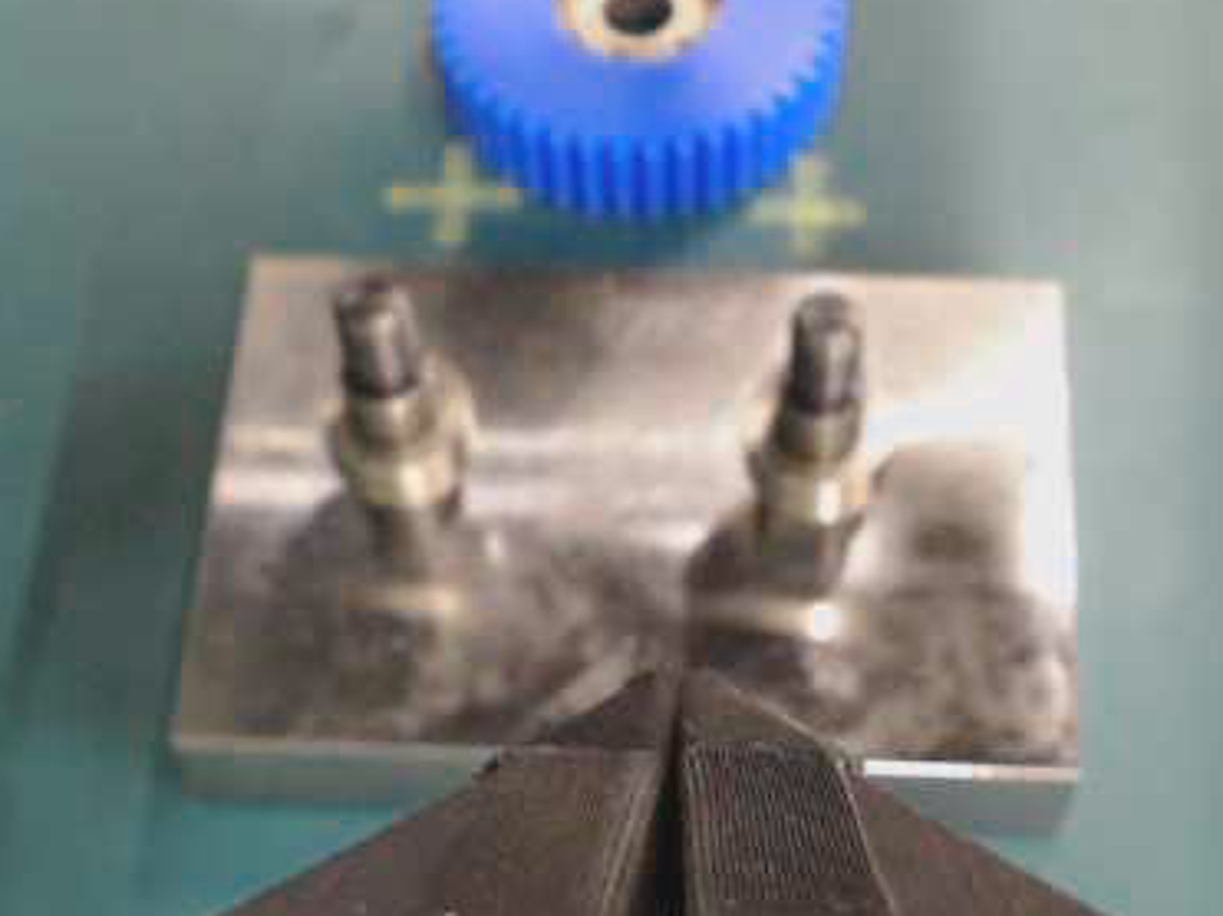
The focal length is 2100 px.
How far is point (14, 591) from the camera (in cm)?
38.2
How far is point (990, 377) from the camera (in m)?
0.376
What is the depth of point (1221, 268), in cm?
41.5
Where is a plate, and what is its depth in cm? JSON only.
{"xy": [601, 578], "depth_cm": 35.8}
